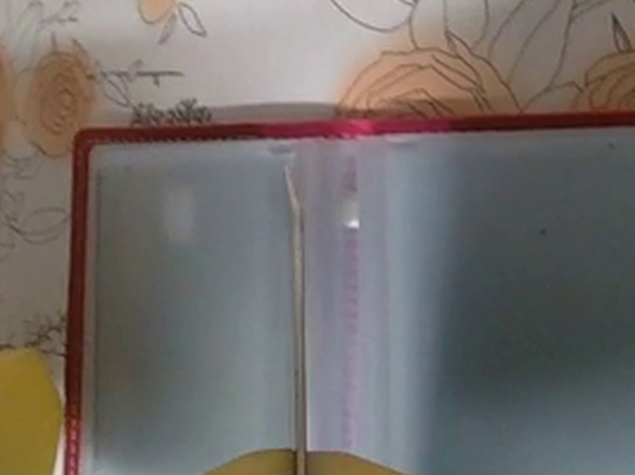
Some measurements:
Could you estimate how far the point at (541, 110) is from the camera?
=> ~14.5 cm
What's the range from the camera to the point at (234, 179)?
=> ~18.4 cm
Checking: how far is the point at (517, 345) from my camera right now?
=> ~14.8 cm
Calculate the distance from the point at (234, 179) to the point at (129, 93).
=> ~4.2 cm
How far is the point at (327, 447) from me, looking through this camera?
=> ~17.3 cm
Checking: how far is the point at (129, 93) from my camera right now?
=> ~20.9 cm
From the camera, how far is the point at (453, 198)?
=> ~15.4 cm
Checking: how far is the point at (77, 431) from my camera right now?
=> ~21.2 cm
